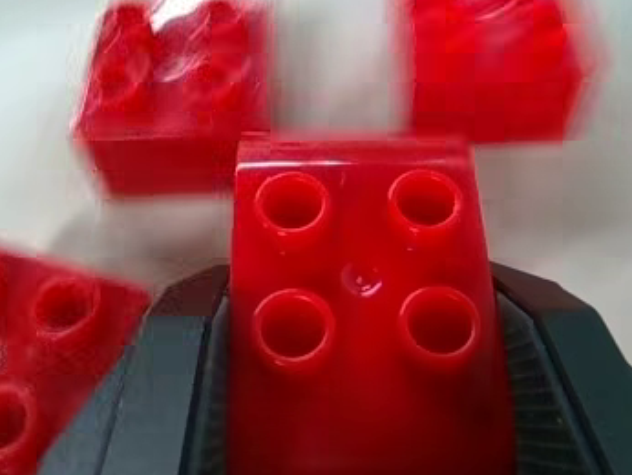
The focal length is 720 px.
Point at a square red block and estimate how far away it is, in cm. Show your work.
Location: (179, 64)
Endpoints: (84, 93), (267, 93)
Span in pixels = 267 - 84 = 183 px
Actual span ≈ 3.3 cm
Depth = focal length × actual span / span in pixels = 720 × 3.3 / 183 = 13.0 cm
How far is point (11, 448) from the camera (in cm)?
9.2
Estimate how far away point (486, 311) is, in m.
0.08
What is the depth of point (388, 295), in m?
0.08
